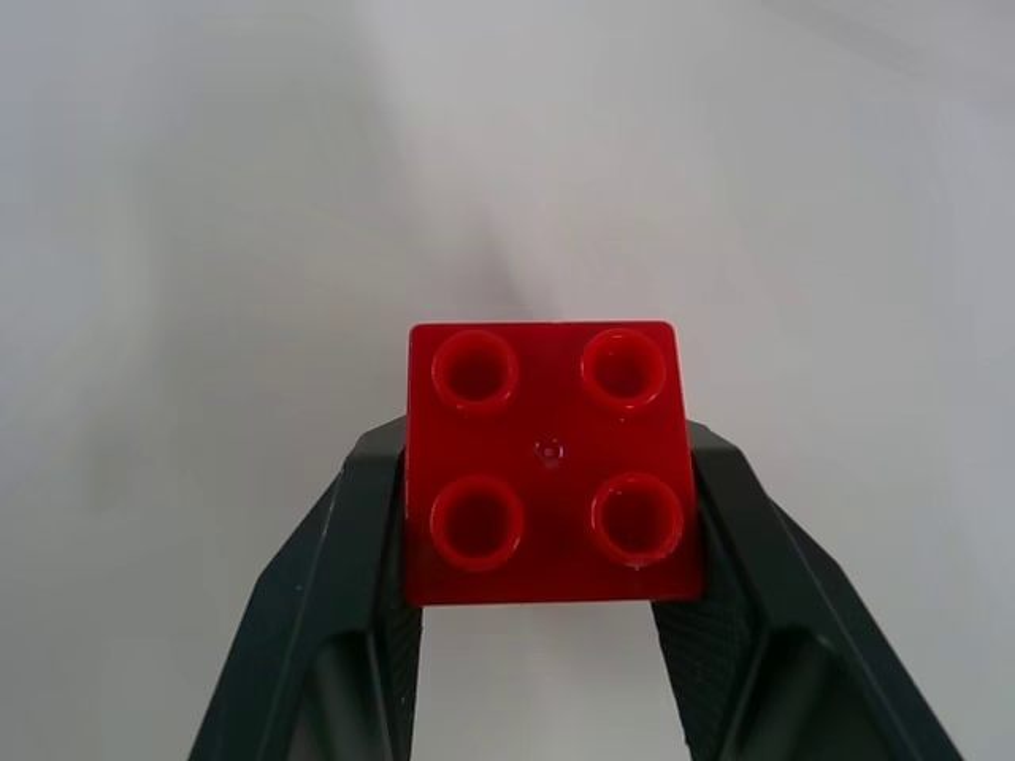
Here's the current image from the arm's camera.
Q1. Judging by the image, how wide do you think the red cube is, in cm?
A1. 3.3

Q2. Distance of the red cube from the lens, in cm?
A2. 7.0

